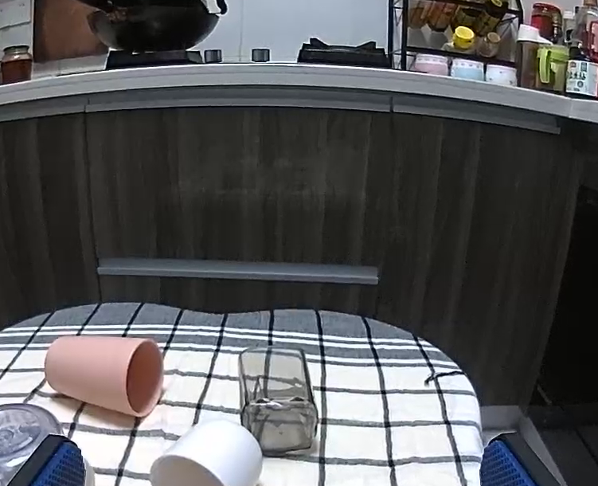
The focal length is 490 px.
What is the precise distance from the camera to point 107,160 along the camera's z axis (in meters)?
0.92

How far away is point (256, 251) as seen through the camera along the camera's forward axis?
98.2 centimetres

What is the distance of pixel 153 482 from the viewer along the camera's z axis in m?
0.31

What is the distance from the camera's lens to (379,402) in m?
0.47

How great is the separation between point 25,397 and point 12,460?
0.28 meters

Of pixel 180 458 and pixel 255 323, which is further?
pixel 255 323

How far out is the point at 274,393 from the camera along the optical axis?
458 mm

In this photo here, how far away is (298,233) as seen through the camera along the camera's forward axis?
0.97 metres

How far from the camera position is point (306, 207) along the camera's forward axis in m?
0.95

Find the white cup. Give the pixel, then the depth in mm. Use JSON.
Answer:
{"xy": [208, 474], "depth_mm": 289}

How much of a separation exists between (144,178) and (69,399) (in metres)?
0.57

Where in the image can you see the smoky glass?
(279, 410)

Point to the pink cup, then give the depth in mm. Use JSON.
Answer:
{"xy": [108, 374], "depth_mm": 404}

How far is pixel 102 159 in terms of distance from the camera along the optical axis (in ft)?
3.03

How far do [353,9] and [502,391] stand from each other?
3.731 feet

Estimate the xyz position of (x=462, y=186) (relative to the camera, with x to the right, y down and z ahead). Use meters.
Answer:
(0.323, -0.116, 0.935)

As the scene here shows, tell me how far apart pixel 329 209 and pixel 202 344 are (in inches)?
18.13

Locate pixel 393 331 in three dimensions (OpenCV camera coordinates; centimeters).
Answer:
(12.3, 11.4, 62.1)

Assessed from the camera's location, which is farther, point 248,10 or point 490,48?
point 248,10

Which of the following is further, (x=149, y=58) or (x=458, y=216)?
(x=149, y=58)
